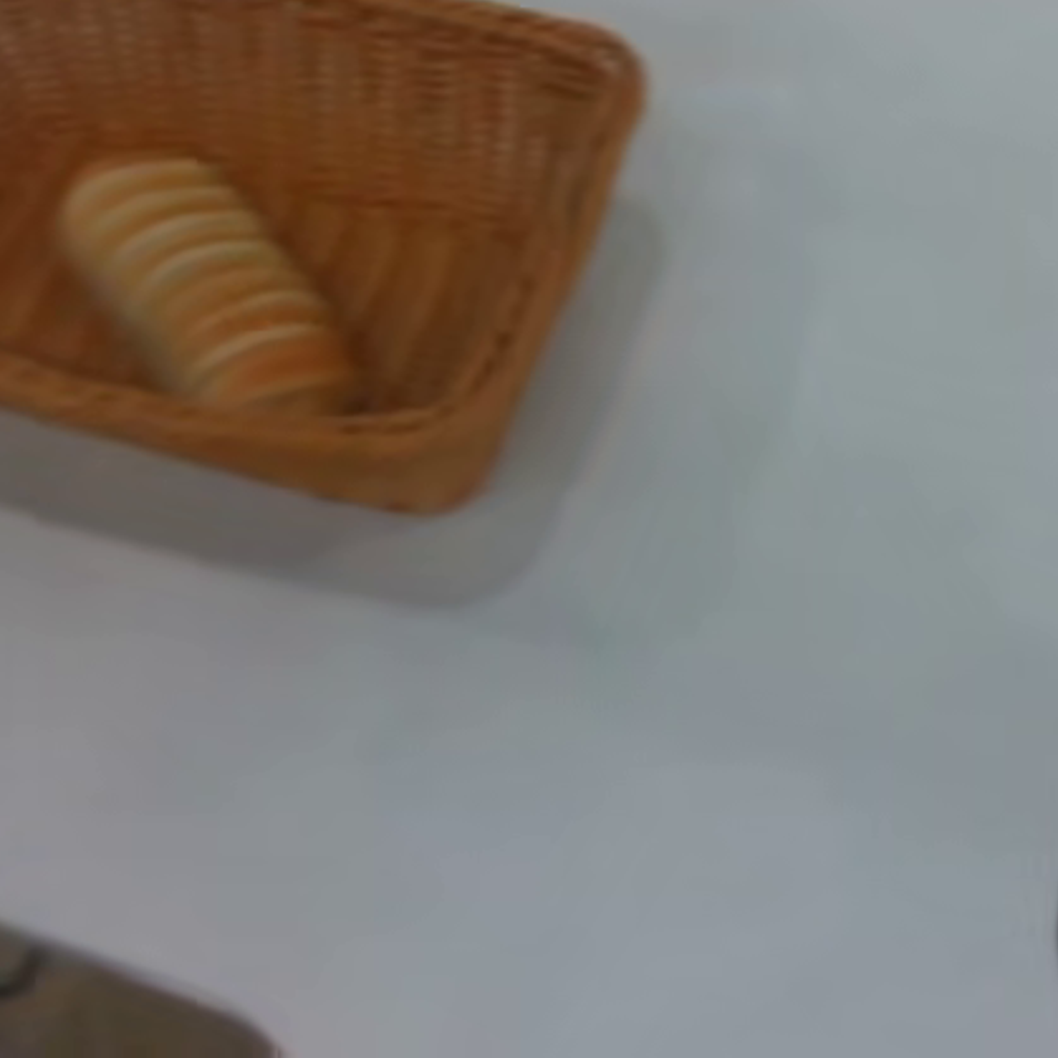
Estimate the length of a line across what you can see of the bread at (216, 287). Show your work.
Real size ≈ 5.9 cm
Opposite edges: (137, 345), (276, 245)
Size in pixels = √((276 − 137)² + (345 − 245)²) = 171 px
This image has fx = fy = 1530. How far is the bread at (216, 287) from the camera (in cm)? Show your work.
Distance from the camera = focal length × real size / size in pixels = 1530 × 5.9 / 171 = 52.8 cm
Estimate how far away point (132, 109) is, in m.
0.613
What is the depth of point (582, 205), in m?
0.501
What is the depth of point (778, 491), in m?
0.547
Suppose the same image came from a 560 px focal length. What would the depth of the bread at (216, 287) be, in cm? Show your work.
Distance from the camera = focal length × real size / size in pixels = 560 × 5.9 / 171 = 19.3 cm
